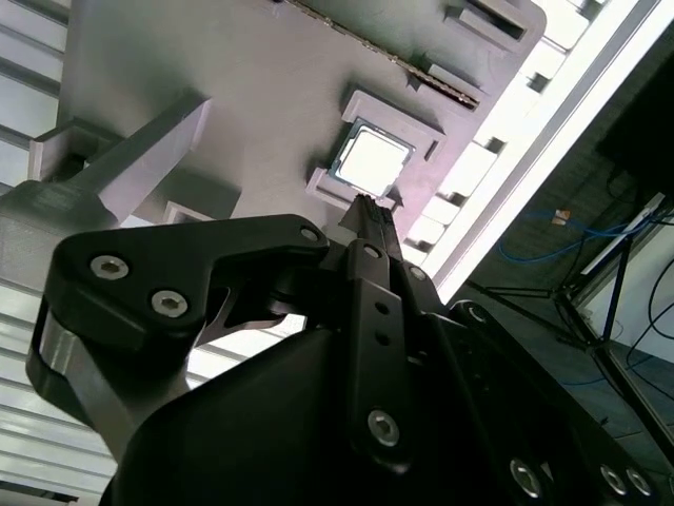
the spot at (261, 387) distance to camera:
7 centimetres
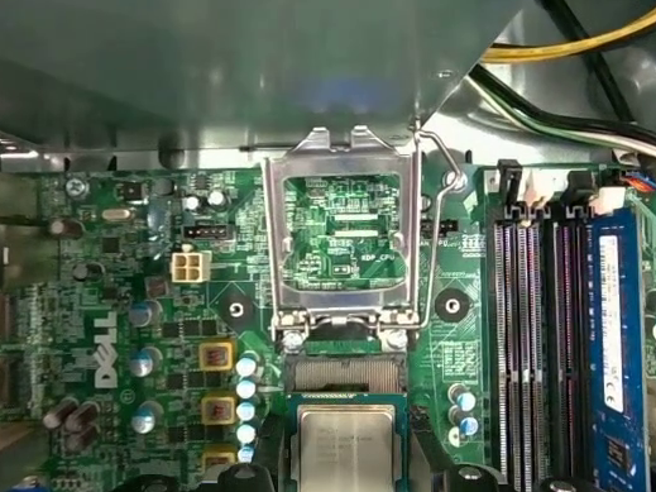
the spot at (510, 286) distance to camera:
17 centimetres
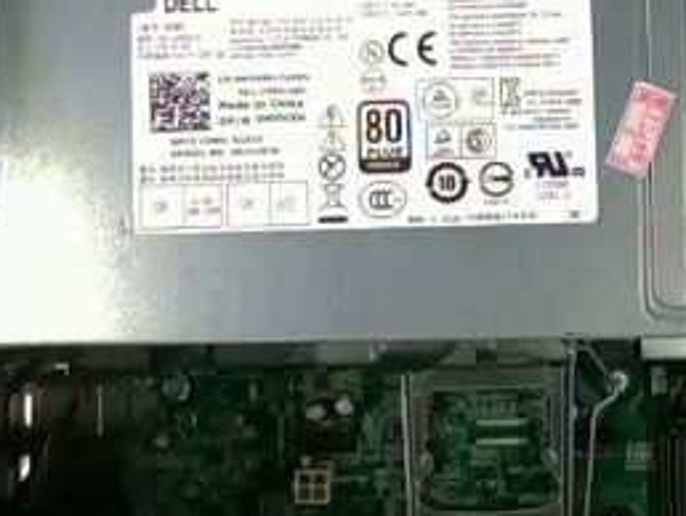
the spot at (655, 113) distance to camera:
17 centimetres
